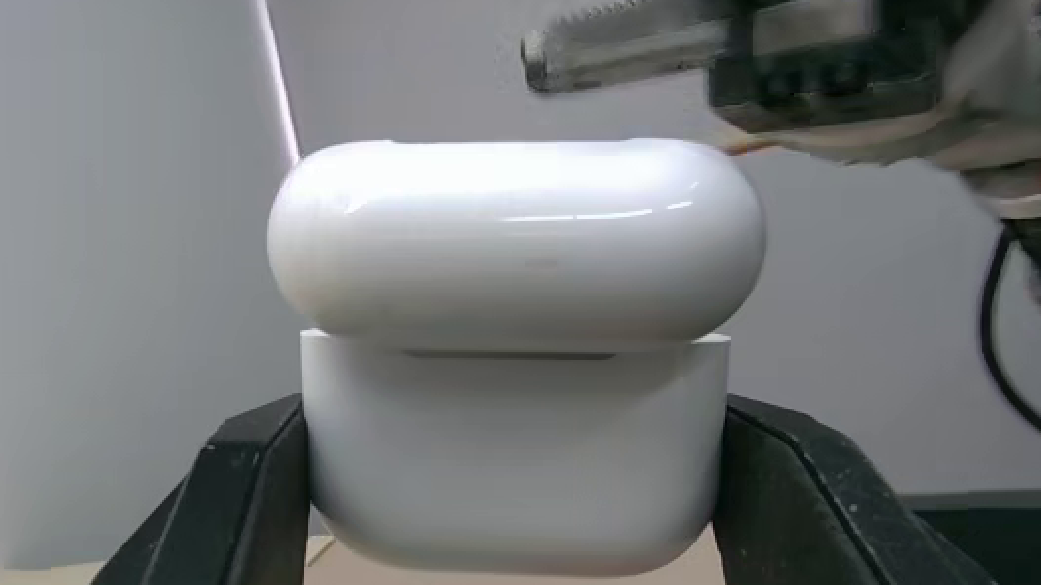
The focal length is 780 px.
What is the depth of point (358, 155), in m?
0.076
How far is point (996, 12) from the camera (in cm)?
15.3
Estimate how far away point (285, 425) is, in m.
0.087
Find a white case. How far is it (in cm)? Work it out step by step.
Location: (514, 348)
Edges: (515, 143), (521, 573)
Span in the image = √((521 − 515)² + (573 − 143)²) = 430 px
Real span ≈ 4.7 cm
Depth = focal length × real span / span in the image = 780 × 4.7 / 430 = 8.5 cm
